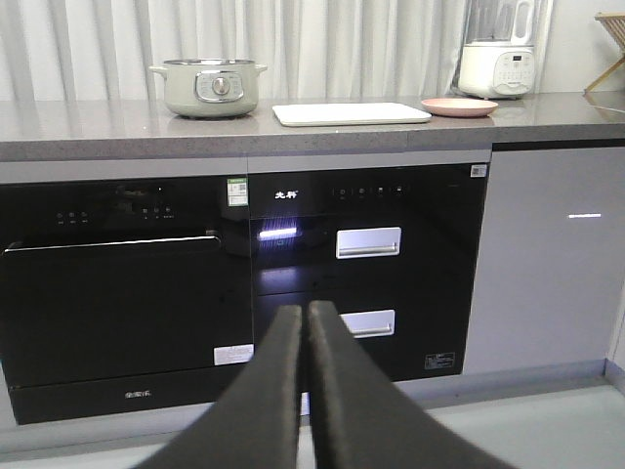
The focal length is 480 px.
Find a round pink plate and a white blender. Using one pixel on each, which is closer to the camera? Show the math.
Round pink plate: at (443, 106), depth ≈ 135.2 cm
White blender: at (498, 67), depth ≈ 152.6 cm
Depths: 135.2 < 152.6
Closer to the camera: round pink plate
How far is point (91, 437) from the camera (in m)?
1.252
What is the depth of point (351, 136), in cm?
108.3
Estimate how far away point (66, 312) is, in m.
1.129
